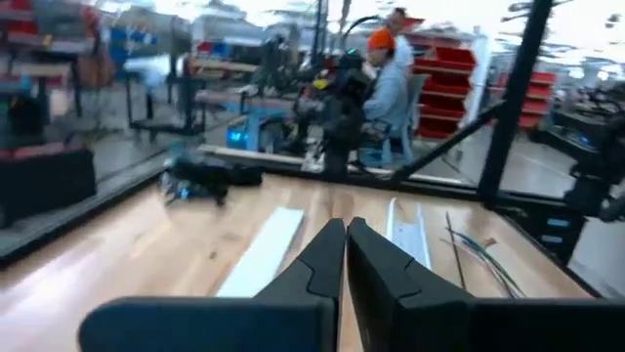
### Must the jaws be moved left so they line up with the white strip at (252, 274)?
yes

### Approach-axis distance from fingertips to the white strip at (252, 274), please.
8.5 inches

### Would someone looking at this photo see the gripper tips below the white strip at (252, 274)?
no

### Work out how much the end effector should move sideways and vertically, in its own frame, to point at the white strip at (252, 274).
left 3.3 inches, down 7.0 inches

